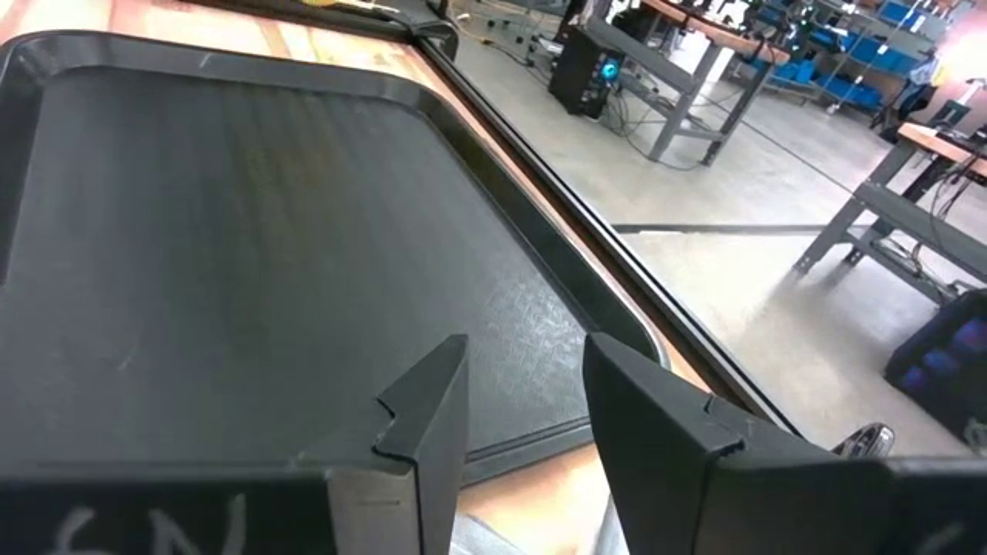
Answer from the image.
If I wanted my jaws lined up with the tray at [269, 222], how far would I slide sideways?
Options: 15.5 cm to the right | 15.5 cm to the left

15.5 cm to the left

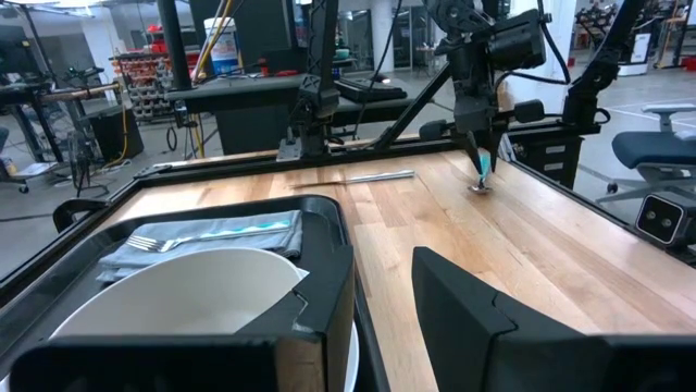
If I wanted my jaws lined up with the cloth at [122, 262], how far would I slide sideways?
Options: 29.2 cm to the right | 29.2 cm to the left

29.2 cm to the left

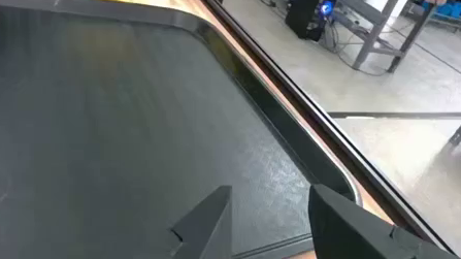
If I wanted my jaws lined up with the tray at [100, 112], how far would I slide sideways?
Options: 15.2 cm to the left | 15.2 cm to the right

15.2 cm to the left

